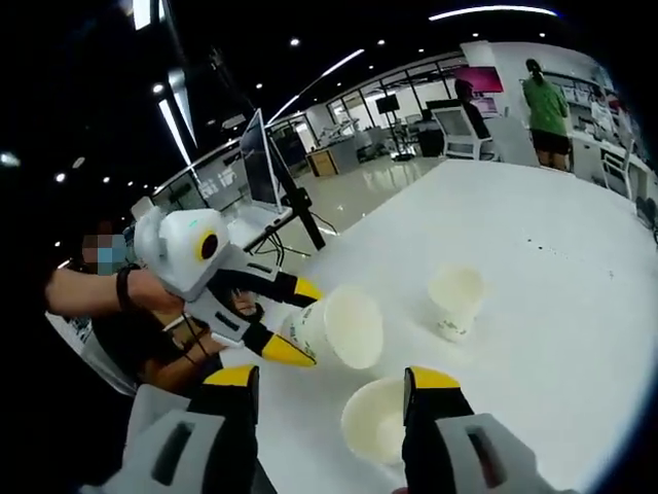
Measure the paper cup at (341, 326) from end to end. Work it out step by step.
True span ≈ 7.1 cm
Endpoints: (317, 359), (366, 294)
Span in pixels = sqrt((366 - 317)^2 + (359 - 294)^2) = 81 px
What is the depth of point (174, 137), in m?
2.553
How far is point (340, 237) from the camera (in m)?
0.625
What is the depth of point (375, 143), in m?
4.522
